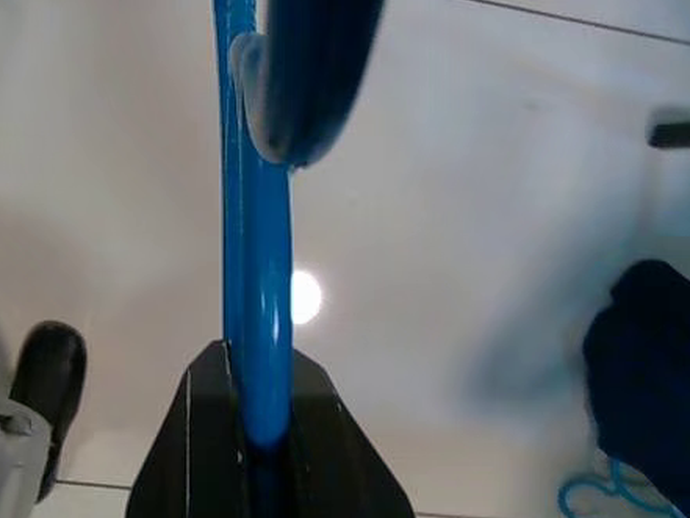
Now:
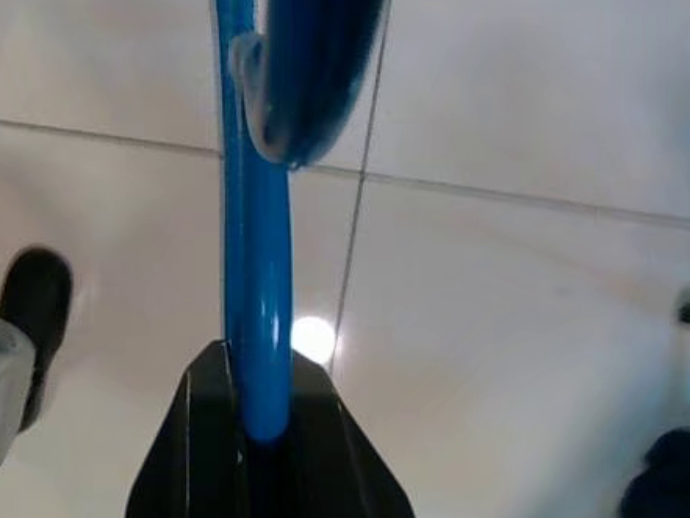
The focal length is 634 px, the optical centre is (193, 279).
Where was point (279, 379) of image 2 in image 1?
on the gripper
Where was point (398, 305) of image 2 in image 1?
hidden
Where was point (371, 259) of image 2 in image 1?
hidden
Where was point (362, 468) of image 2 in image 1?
on the gripper
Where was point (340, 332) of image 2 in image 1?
hidden
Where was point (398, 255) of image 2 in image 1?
hidden
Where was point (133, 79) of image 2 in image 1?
out of view
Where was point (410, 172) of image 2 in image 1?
out of view
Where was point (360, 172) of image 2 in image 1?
out of view
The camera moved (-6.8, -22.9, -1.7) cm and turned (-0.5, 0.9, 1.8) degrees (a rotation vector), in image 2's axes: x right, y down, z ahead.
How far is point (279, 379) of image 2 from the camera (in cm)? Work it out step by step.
Same point in image 1: it moves with the camera, so can't triangulate
Depth ≈ 7.6 cm
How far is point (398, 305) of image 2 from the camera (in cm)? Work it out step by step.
Same point in image 1: hidden, so can't triangulate
Depth ≈ 66.8 cm
